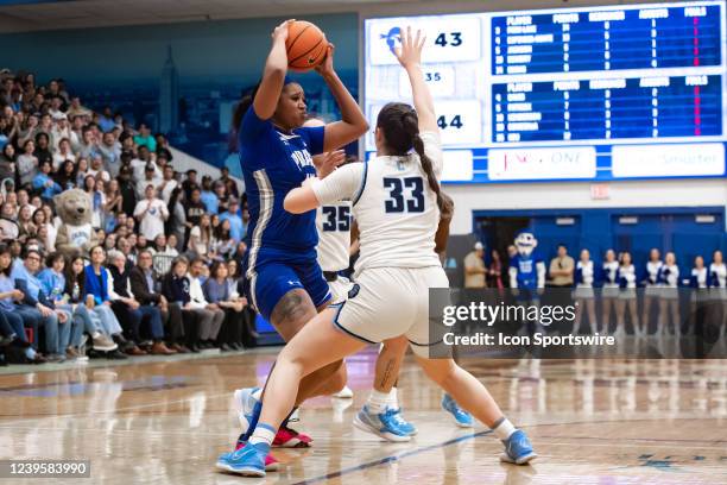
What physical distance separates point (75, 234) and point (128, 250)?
772 mm

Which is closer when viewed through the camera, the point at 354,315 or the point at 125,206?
the point at 354,315

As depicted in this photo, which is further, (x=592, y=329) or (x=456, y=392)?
(x=592, y=329)

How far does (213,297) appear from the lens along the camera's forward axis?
16375 millimetres

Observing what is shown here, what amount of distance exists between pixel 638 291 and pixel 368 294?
1577cm

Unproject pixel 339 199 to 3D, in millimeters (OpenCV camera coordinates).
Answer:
(-110, -197, 4875)

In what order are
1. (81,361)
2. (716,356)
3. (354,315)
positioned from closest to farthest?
(354,315) → (81,361) → (716,356)

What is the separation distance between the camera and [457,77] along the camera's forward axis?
19.6 metres

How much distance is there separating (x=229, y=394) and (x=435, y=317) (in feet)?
14.9

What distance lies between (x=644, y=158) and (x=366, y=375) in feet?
32.3

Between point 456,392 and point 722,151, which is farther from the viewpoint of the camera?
point 722,151

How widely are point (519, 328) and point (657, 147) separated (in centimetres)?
628

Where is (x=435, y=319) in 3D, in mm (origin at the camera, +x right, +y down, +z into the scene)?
(329, 350, 4918)

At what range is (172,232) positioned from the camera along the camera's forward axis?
18250mm

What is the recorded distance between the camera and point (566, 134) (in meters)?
19.5

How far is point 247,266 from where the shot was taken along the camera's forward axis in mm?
5578

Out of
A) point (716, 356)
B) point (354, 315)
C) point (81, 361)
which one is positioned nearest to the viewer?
point (354, 315)

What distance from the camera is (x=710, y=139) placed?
19.2 metres

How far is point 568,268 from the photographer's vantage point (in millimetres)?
20062

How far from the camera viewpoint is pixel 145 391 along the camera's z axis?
30.8ft

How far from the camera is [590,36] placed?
19.2 metres

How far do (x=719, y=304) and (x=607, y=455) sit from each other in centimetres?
1403

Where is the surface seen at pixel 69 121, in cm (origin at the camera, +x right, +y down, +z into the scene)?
(-500, -205, 1828)
